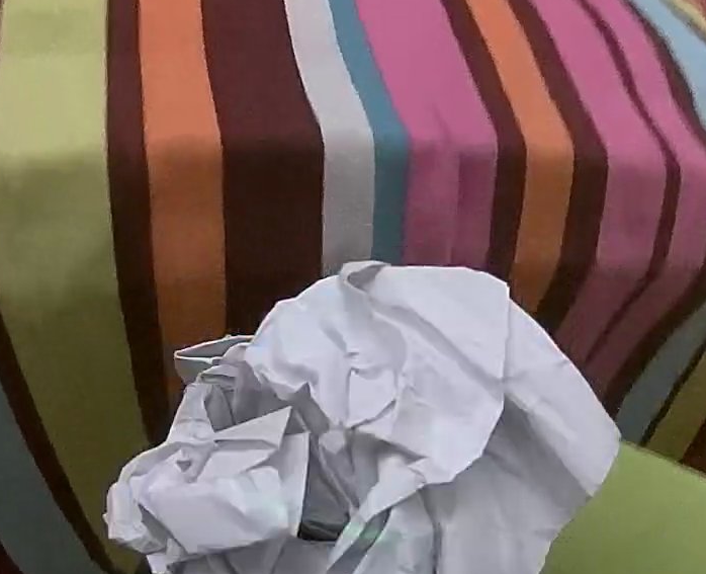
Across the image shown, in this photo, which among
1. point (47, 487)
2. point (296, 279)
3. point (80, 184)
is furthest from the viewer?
point (47, 487)

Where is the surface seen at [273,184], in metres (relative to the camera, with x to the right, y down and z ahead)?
(-0.018, -0.023, 0.140)

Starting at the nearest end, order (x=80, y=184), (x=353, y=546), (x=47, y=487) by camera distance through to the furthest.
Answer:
(x=353, y=546) < (x=80, y=184) < (x=47, y=487)

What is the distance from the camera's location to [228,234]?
141 millimetres

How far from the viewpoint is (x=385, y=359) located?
0.082 meters

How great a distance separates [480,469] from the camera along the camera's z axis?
0.077 metres

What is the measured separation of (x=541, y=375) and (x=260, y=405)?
4.0 cm

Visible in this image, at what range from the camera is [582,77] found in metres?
0.181

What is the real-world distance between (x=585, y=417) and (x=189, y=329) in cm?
10.1

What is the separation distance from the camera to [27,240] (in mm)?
125

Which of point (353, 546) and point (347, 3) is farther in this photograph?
point (347, 3)

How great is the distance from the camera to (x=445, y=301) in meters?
0.091

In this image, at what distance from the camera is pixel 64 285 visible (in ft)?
0.435

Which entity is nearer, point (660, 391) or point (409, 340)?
point (409, 340)

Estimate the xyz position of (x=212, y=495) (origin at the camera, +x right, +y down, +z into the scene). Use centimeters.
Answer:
(-1.7, 2.5, 7.2)

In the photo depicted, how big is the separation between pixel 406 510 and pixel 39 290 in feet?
0.339

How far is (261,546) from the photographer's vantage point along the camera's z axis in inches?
2.73

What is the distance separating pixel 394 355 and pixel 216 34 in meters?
0.110

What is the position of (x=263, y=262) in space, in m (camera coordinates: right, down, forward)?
(-0.021, -0.006, 0.147)

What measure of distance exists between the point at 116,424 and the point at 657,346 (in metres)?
0.198

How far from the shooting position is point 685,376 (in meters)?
0.252

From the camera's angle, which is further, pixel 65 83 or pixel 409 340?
pixel 65 83

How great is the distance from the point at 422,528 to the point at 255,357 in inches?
1.32
